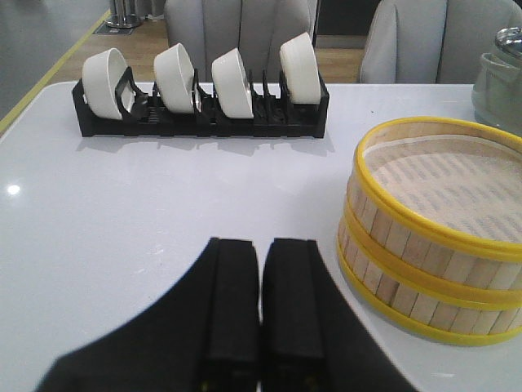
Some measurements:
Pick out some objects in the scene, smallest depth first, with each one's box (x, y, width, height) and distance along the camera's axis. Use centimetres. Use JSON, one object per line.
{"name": "round bamboo steamer basket", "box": [338, 117, 184, 228], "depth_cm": 33.0}
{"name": "white cup", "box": [82, 48, 53, 71], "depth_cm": 61.8}
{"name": "white cup", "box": [212, 48, 42, 70], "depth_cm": 63.0}
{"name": "white cup", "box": [154, 43, 40, 71], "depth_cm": 63.4}
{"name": "white cup", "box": [280, 33, 41, 72], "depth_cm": 63.8}
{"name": "black rack", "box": [73, 67, 257, 71], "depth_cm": 69.3}
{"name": "gray glass jar", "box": [471, 27, 51, 109], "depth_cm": 69.6}
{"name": "gray chair", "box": [360, 0, 162, 83], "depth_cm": 103.1}
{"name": "gray chair", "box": [165, 0, 153, 82], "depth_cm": 149.2}

